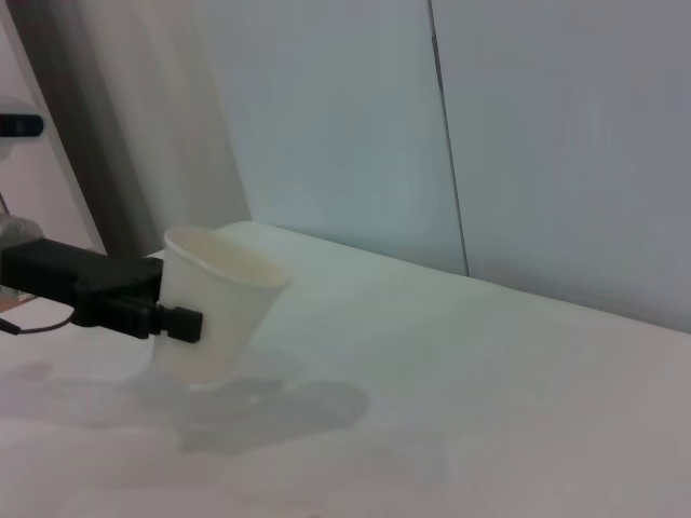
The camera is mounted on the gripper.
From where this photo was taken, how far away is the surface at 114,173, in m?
1.766 m
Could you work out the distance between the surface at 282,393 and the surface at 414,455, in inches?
5.4 in
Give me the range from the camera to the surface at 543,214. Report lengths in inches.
21.7 in
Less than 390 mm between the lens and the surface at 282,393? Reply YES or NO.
NO
